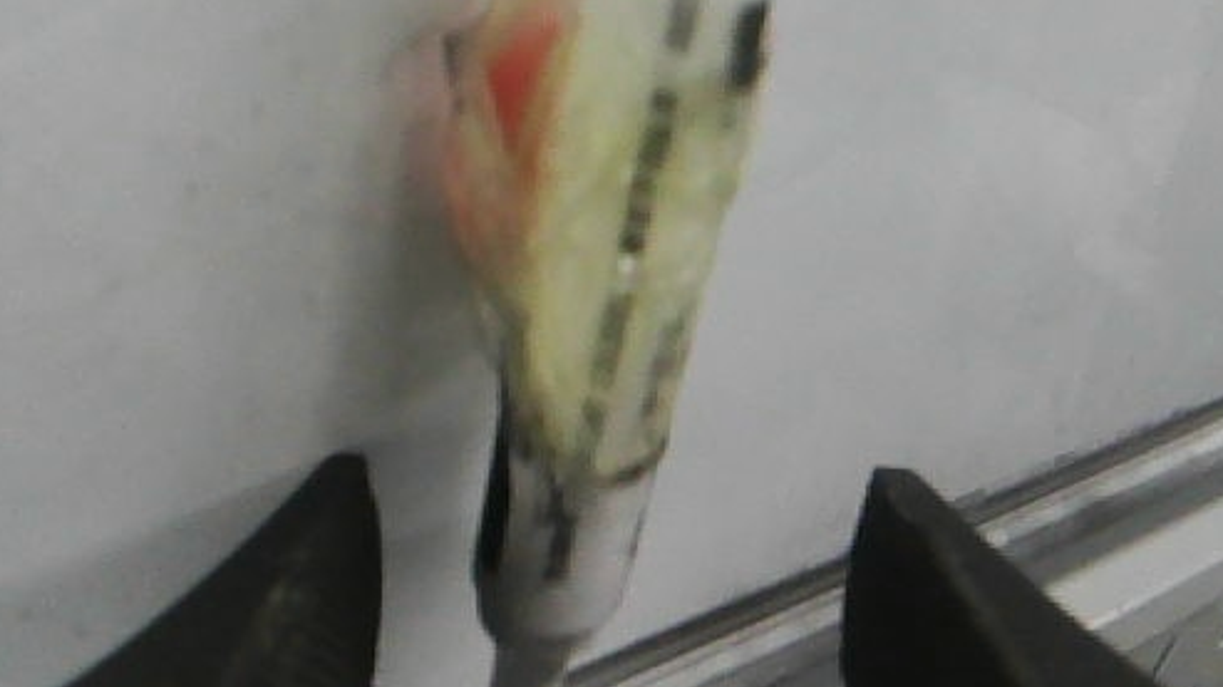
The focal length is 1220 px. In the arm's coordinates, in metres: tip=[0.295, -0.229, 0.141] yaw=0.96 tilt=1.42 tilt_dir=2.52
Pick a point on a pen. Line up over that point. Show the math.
Pen: pixel (656, 152)
Going straight down, the gripper lands at: (615, 548)
Gap right in the picture ≈ -0.003 m
Gap up in the picture ≈ -0.007 m (as if seen from straight overhead; perspective puts the point's pixel above the landing spot)
Picture right, in the arm's axes = (cos(yaw), sin(yaw)) = (cos(0.96), sin(0.96)) = (0.574, 0.819)
Picture up, in the arm's axes = (-sin(yaw), cos(yaw)) = (-0.819, 0.574)
Move = gap right × picture right + gap up × picture up = -0.003 × (0.574, 0.819) + (-0.007) × (-0.819, 0.574) = (0.004, -0.006) m
Target = tip + move = (0.295, -0.229) + (0.004, -0.006) = (0.299, -0.235) m
Length of the move = √(0.004² + (-0.006)²) = 0.007 m
Lined up before the move (within 0.02 m)? 0.007 < 0.02, so yes
